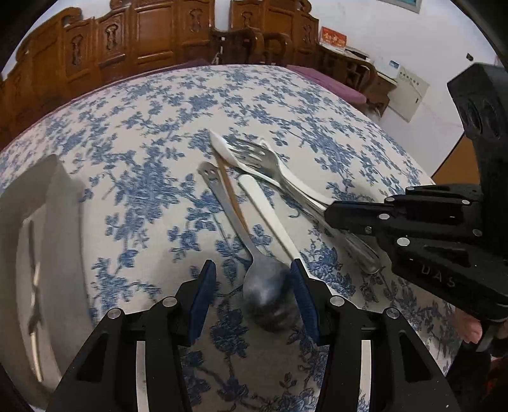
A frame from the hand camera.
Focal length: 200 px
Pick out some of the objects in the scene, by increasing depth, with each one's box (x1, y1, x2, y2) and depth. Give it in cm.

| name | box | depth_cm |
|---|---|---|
| metal spoon | [198, 162, 298, 332] | 11.0 |
| wooden chopstick | [213, 150, 249, 233] | 19.1 |
| white plastic spoon | [210, 131, 280, 188] | 20.0 |
| metal fork | [230, 138, 382, 274] | 20.1 |
| purple seat cushion | [165, 58, 211, 71] | 79.7 |
| purple seat cushion | [287, 65, 366, 104] | 81.5 |

